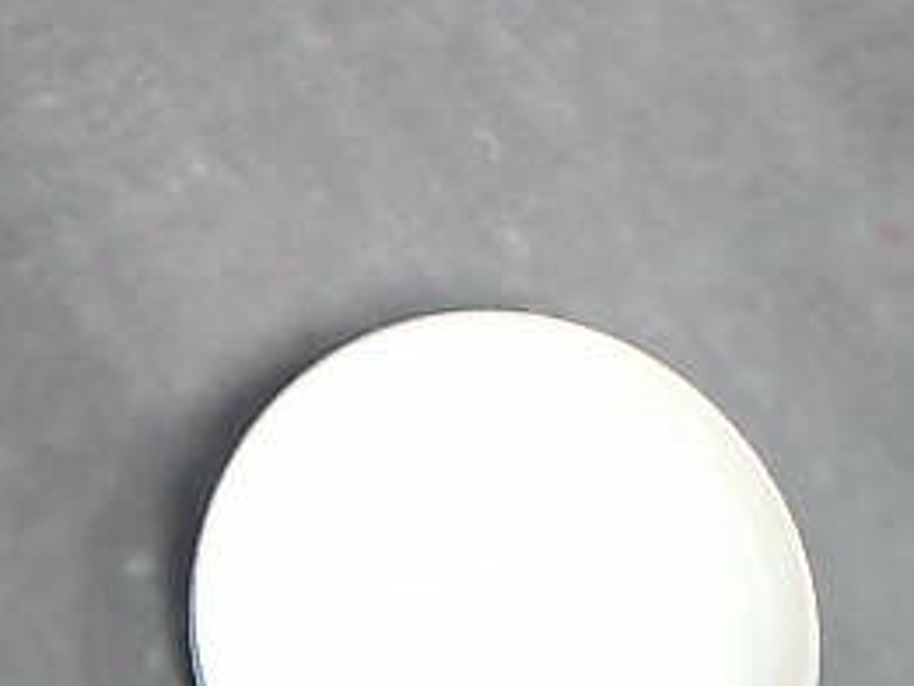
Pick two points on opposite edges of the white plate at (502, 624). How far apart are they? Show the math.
True size ≈ 20.7 cm
Opposite edges: (190, 630), (817, 630)
Size in the image = 817 - 190 = 627 px
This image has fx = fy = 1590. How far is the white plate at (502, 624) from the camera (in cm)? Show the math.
Depth = focal length * true size / size in the image = 1590 * 20.7 / 627 = 52.5 cm
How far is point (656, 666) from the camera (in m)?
0.525
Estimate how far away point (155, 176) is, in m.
0.566
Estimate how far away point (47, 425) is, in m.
0.521
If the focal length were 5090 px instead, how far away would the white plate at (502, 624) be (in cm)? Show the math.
Depth = focal length * true size / size in the image = 5090 * 20.7 / 627 = 168.0 cm
